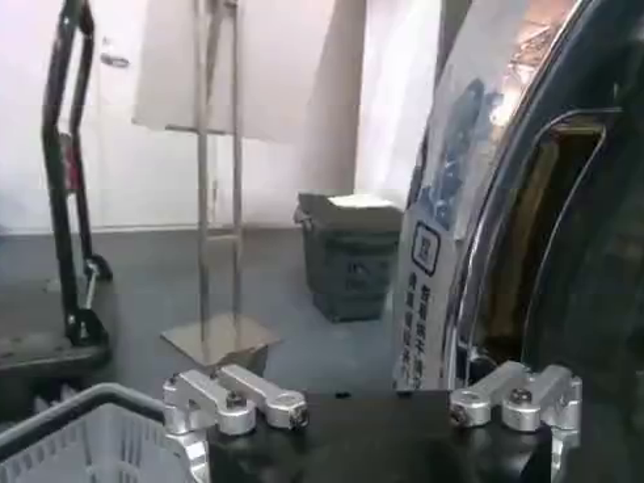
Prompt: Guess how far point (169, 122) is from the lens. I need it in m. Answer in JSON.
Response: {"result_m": 1.254}

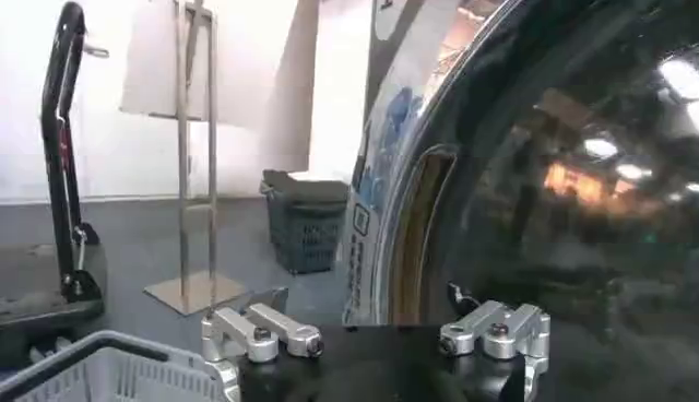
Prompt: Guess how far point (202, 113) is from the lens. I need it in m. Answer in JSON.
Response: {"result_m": 1.307}

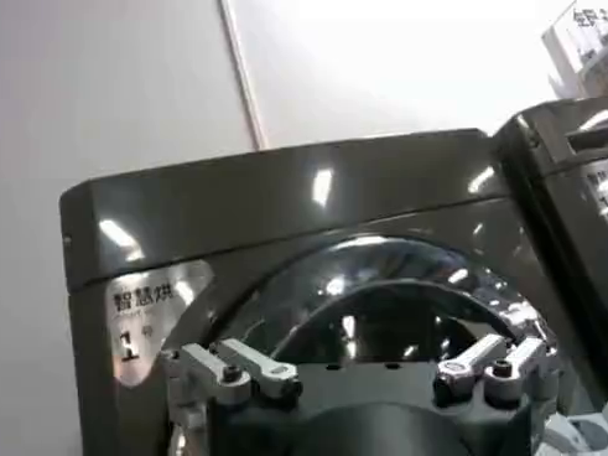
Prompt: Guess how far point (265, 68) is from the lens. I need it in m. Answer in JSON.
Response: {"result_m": 1.538}

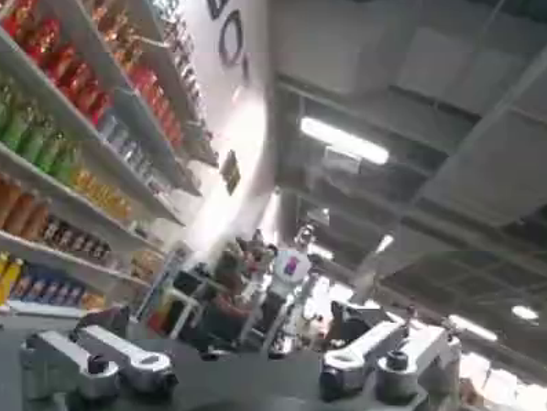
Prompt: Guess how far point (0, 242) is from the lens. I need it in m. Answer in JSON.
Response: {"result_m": 1.765}

